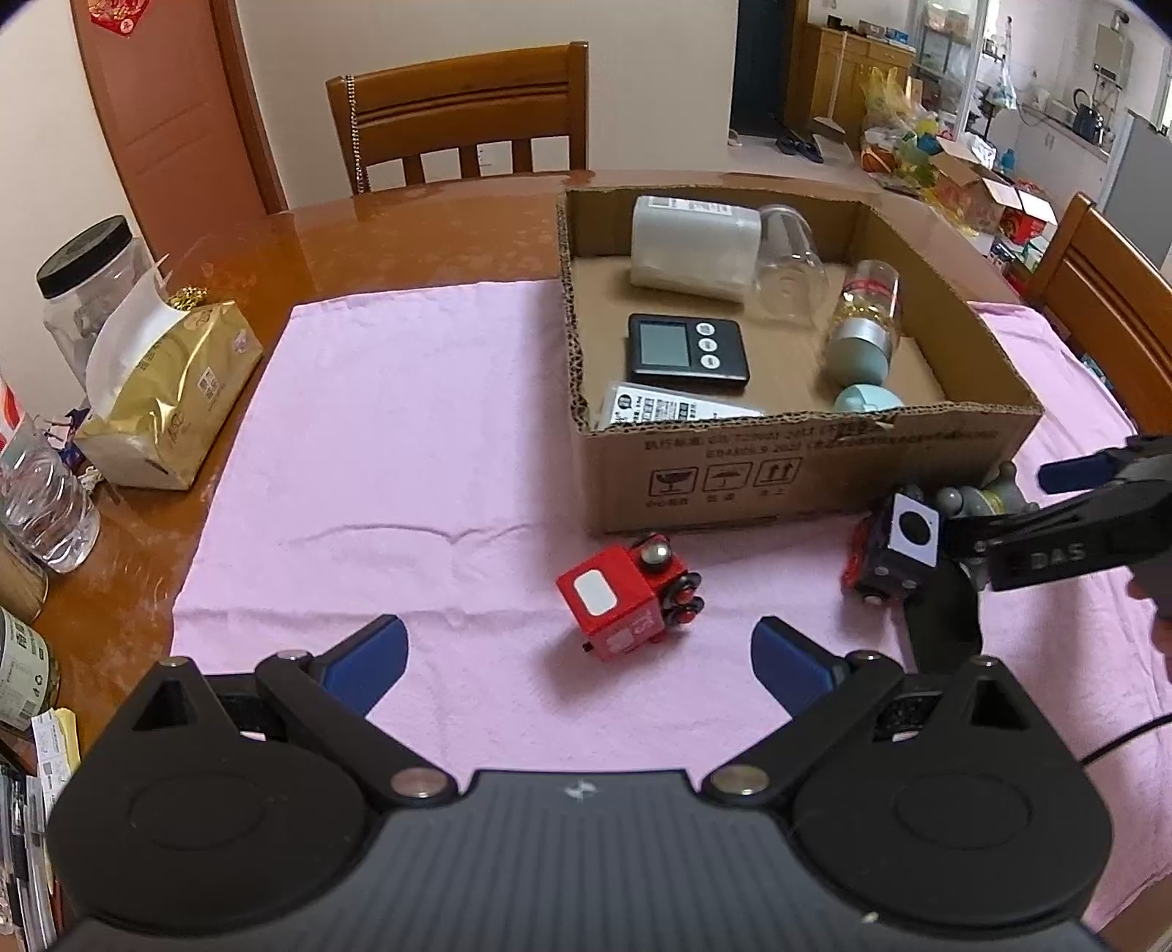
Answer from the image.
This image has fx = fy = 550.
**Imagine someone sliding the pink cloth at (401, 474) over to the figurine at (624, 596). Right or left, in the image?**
right

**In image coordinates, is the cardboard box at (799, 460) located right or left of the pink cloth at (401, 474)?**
right

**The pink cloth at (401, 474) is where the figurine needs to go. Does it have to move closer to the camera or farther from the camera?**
farther

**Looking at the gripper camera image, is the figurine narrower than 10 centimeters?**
yes

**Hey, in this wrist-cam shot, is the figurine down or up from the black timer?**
down

